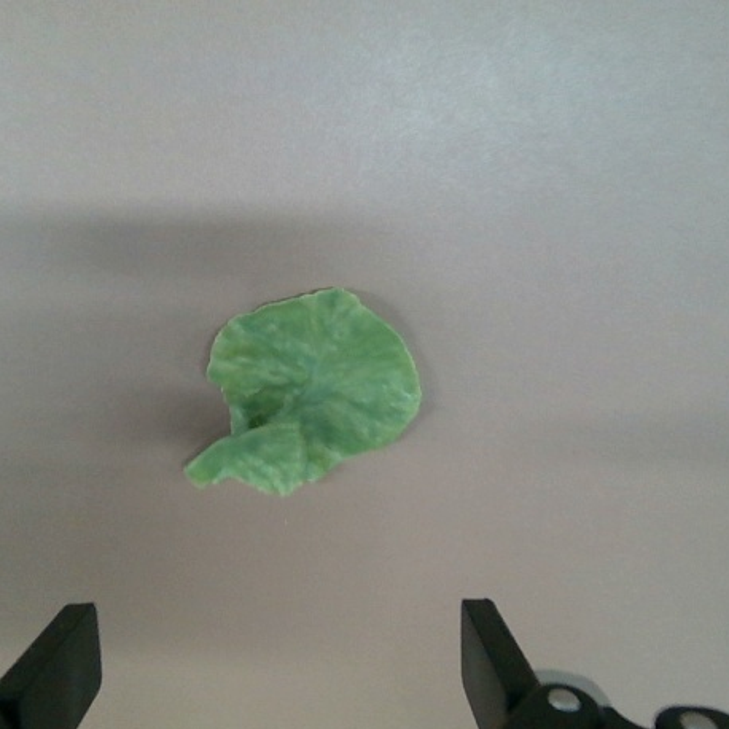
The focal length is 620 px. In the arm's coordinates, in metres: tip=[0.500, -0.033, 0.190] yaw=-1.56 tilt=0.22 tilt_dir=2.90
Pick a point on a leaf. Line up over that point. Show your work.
Leaf: pixel (315, 378)
Going straight down, the gripper lands at: (318, 381)
Gap right in the image ≈ -0.001 m
Gap up in the image ≈ 0.002 m
Image right, in the arm's axes = (cos(yaw), sin(yaw)) = (cos(-1.56), sin(-1.56)) = (0.011, -1.000)
Image up, in the arm's axes = (-sin(yaw), cos(yaw)) = (1.000, 0.011)
Move = gap right * image right + gap up * image up = -0.001 * (0.011, -1.000) + 0.002 * (1.000, 0.011) = (0.002, 0.001) m
Target = tip + move = (0.500, -0.033) + (0.002, 0.001) = (0.502, -0.032) m
Distance to move = sqrt(0.002^2 + 0.001^2) = 0.002 m
Already lined up (within 0.02 m)? 0.002 < 0.02, so yes
